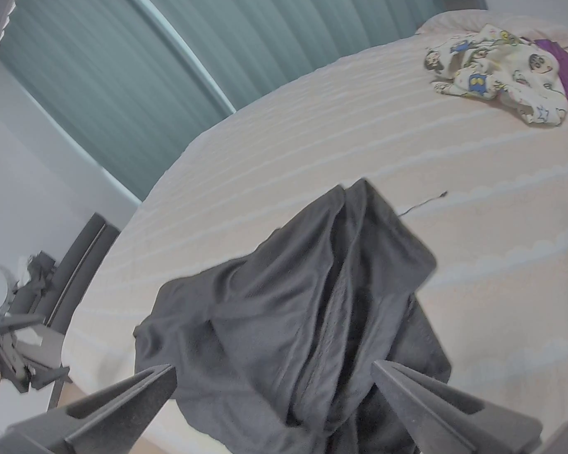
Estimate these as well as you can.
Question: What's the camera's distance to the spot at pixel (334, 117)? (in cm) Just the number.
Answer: 44.1

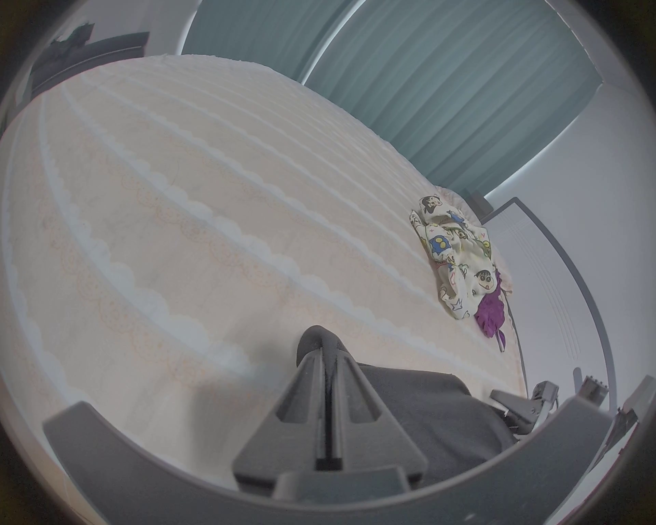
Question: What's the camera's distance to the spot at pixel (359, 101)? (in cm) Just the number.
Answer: 103.3

